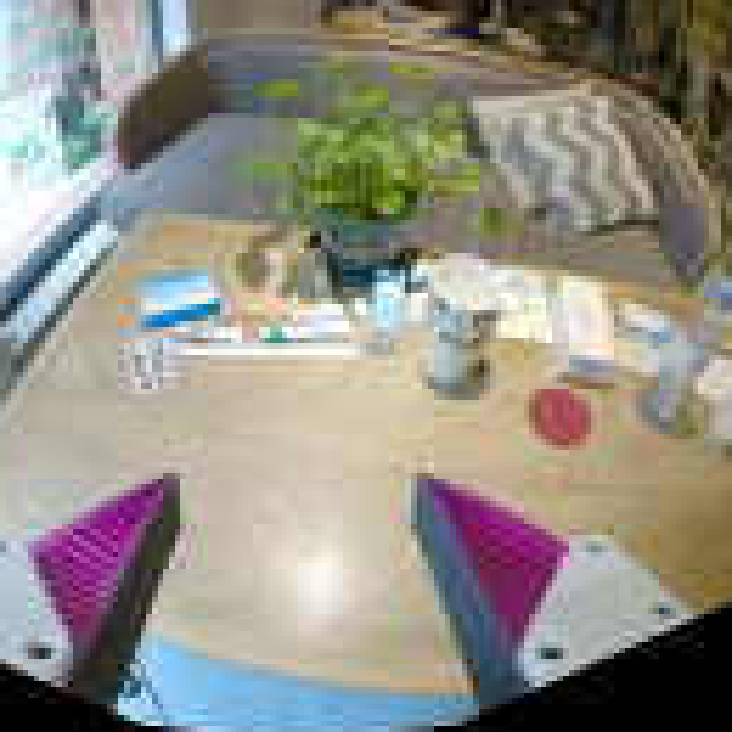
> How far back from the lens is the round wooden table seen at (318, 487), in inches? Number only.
19
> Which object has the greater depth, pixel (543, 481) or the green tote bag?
not in this picture
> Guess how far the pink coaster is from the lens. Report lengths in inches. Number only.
23
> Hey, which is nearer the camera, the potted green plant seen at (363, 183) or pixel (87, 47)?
potted green plant seen at (363, 183)
